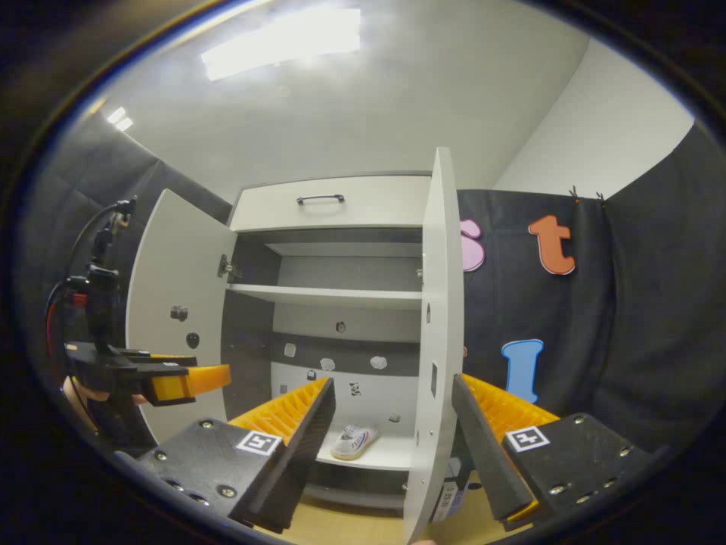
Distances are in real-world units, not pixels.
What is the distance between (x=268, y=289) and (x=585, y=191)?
1.62 meters

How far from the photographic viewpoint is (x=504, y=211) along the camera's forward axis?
81.9cm

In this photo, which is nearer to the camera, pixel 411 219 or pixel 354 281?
pixel 411 219

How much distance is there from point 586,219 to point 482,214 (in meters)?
0.49

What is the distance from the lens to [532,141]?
4.810 ft

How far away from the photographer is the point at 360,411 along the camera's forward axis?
24.69 inches

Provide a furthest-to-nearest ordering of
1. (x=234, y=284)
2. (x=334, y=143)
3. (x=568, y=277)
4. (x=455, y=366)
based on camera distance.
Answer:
(x=334, y=143)
(x=568, y=277)
(x=234, y=284)
(x=455, y=366)

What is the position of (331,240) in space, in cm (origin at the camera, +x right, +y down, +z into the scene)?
(-7.4, -8.5, 55.6)

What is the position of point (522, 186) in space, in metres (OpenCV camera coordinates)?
(1.375, -0.879, 1.667)

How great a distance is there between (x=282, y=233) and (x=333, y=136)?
5.994 feet

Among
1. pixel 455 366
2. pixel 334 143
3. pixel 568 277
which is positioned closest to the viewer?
pixel 455 366

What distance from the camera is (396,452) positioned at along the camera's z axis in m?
0.44

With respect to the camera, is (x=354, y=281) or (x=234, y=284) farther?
(x=354, y=281)

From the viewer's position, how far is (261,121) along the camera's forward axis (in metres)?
1.58

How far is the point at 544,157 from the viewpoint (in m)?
1.32

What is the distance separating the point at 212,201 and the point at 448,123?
1881mm

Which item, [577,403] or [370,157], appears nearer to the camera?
[577,403]

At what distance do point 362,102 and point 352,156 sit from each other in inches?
27.37

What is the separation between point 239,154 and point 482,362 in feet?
8.98

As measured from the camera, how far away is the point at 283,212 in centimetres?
52.6

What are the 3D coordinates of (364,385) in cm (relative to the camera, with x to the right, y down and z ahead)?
(-0.5, 38.3, 65.4)

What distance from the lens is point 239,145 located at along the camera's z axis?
1862 millimetres

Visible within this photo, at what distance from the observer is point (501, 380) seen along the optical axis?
0.66 m
